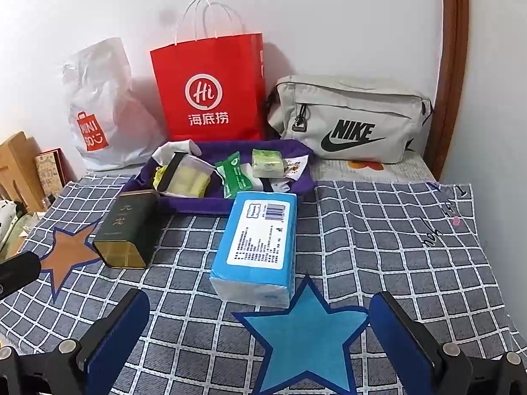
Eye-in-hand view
If a portrait-mode effect kept the foreground crisp and blurred the background, which of the blue tissue pack at x=253, y=268 or the green sachet at x=234, y=180 would end up blurrier?
=> the green sachet
If they were matching objects, which would take up more pixels in this wrist-camera shot, the blue tissue pack at x=253, y=268 or the green sachet at x=234, y=180?
=> the blue tissue pack
